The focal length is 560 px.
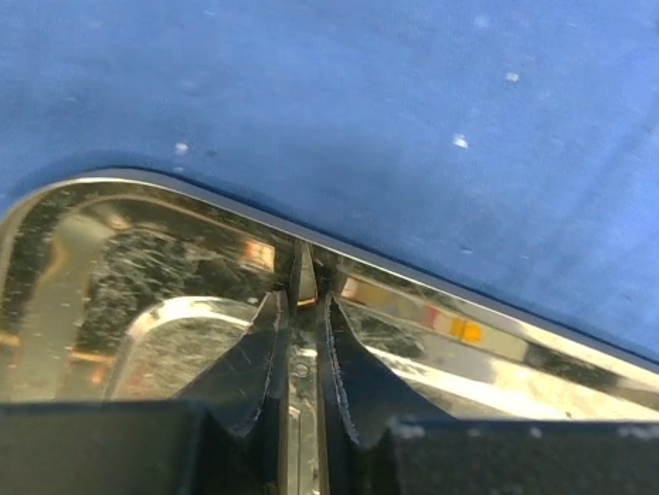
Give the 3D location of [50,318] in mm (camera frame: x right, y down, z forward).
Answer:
(-74, 19, 144)

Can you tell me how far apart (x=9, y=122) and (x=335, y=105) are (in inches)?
2.64

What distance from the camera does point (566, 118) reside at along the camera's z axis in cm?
11.5

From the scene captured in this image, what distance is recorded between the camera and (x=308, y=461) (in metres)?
0.180

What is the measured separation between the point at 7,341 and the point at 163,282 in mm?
51

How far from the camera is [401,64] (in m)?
0.108

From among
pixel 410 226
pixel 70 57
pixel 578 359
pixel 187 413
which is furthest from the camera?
pixel 578 359

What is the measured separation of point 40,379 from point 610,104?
16.2cm

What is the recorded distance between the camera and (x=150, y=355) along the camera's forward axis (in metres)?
0.154

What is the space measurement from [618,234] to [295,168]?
0.256 ft

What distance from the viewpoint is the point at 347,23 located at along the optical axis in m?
0.103

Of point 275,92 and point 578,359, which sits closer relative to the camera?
point 275,92

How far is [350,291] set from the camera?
139 mm

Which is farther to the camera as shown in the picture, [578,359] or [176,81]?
[578,359]

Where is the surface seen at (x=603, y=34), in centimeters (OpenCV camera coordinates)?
(5.2, -4.0, 10.6)

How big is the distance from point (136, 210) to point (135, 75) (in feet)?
0.099

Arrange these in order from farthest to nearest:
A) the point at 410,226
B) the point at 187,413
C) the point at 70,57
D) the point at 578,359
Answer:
the point at 578,359
the point at 410,226
the point at 70,57
the point at 187,413

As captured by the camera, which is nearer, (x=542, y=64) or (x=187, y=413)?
(x=187, y=413)

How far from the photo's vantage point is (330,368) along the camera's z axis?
0.095m

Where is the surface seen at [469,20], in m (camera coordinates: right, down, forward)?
(0.026, -0.042, 0.104)

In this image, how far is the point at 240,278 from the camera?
0.453ft

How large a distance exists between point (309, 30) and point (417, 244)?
55 mm

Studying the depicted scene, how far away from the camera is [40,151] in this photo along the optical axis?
115 millimetres
